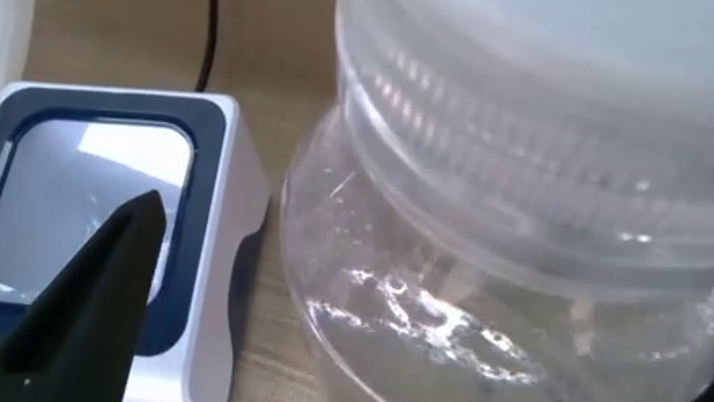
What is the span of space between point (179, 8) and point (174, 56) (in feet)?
0.123

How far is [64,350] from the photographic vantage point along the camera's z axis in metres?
0.077

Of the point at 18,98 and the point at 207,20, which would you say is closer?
the point at 18,98

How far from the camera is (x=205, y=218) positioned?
18.1cm

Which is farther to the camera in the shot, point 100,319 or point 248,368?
point 248,368

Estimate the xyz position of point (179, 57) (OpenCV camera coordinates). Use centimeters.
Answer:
(-9.9, -8.0, 29.5)

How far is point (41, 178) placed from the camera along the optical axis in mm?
179

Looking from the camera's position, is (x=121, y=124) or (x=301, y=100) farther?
(x=301, y=100)

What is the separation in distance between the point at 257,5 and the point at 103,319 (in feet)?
0.866

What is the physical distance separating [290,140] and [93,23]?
0.489 ft

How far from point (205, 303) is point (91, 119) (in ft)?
0.267

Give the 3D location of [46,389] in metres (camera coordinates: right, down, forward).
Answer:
(-0.043, 0.026, 0.070)

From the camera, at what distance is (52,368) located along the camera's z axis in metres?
0.074

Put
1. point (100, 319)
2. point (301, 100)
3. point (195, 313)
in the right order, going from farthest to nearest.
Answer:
1. point (301, 100)
2. point (195, 313)
3. point (100, 319)

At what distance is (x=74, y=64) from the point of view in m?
0.295

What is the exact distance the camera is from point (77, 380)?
75 mm

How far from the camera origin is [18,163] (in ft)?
0.597

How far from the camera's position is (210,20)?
1.001 ft

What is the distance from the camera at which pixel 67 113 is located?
192 mm

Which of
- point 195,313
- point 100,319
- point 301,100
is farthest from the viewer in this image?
point 301,100

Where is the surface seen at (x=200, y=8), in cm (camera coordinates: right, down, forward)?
(-9.3, -11.3, 31.4)

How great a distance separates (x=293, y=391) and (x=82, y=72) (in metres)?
0.215
